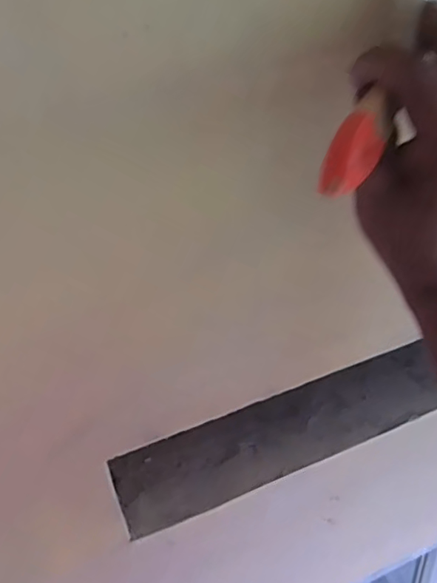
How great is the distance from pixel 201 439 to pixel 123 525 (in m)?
0.123

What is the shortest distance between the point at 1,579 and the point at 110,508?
128 mm

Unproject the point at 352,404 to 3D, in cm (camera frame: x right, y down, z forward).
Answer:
(15.2, 12.8, 61.0)

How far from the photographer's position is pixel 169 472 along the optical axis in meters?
0.556

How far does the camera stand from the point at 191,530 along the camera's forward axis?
20.61 inches

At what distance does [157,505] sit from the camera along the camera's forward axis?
532 millimetres

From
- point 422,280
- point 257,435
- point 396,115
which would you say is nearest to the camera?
point 396,115

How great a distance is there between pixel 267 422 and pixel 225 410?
149 millimetres

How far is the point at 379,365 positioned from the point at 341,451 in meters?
0.122

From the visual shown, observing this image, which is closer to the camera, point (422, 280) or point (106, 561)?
point (422, 280)

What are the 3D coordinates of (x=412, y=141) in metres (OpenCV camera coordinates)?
(0.093, -0.072, 0.260)

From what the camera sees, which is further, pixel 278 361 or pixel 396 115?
pixel 278 361

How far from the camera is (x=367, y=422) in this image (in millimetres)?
590

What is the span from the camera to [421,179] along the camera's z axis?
0.861 feet

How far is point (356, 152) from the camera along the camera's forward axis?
9.57 inches

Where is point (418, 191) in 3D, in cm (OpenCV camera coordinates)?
(9.8, -4.9, 26.5)

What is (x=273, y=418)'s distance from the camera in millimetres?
598

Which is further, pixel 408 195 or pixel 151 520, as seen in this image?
pixel 151 520

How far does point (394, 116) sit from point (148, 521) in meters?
0.429

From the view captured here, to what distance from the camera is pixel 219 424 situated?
59.6 cm

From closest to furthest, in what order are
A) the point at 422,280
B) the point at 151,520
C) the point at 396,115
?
1. the point at 396,115
2. the point at 422,280
3. the point at 151,520

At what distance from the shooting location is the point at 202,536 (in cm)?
54.8

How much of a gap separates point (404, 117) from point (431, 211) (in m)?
0.047
